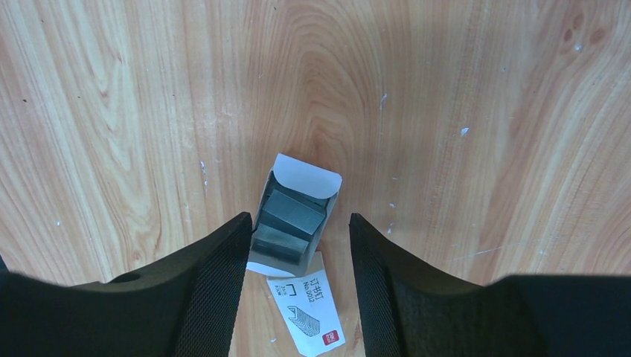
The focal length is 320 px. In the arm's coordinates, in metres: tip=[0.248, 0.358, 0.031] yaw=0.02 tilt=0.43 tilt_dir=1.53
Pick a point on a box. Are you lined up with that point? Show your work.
Box: pixel (298, 197)
Spot straight below the gripper: (299, 218)
Gap right in the image ~ -0.001 m
Gap up in the image ~ 0.015 m
Image right, in the arm's axes = (cos(yaw), sin(yaw)) = (cos(0.02), sin(0.02)) = (1.000, 0.020)
Image up, in the arm's axes = (-sin(yaw), cos(yaw)) = (-0.020, 1.000)
Move = gap right * image right + gap up * image up = -0.001 * (1.000, 0.020) + 0.015 * (-0.020, 1.000) = (-0.001, 0.015) m
Goal = tip + move = (0.248, 0.358) + (-0.001, 0.015) = (0.247, 0.373) m
Distance to move = sqrt((-0.001)**2 + 0.015**2) = 0.015 m
Lined up (within 0.02 m)? 0.015 < 0.02, so yes
